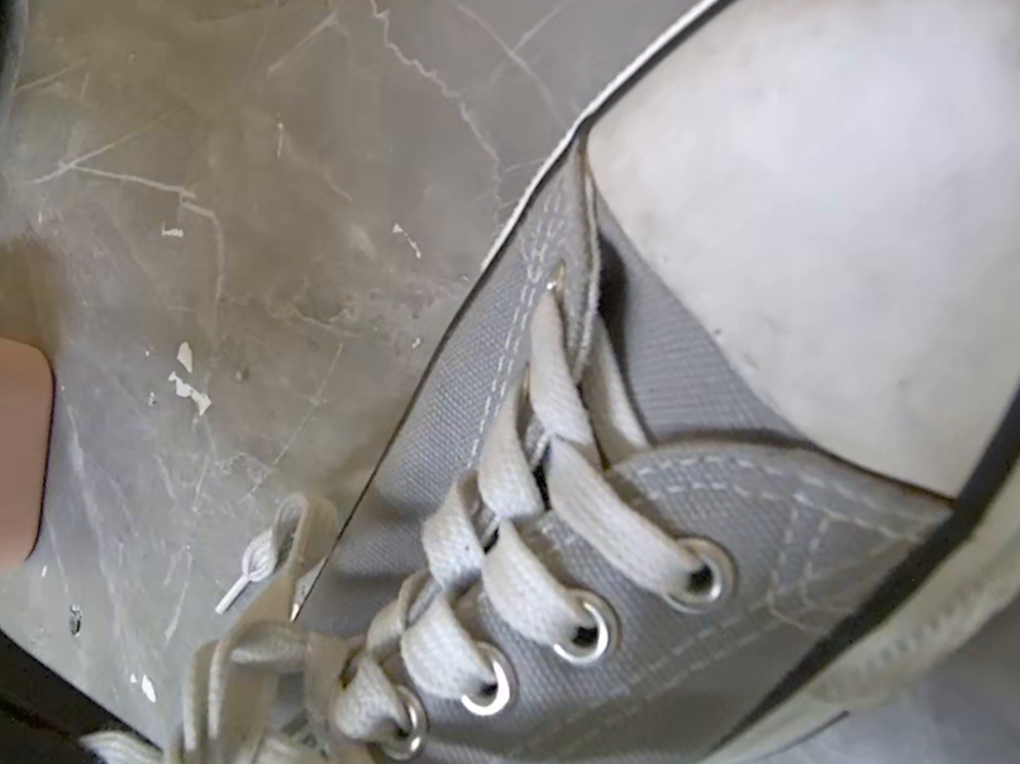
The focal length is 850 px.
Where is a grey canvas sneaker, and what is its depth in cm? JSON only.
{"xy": [791, 387], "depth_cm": 10.1}
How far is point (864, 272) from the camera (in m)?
0.097
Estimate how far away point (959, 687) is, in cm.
12.6
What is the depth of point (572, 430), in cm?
11.9
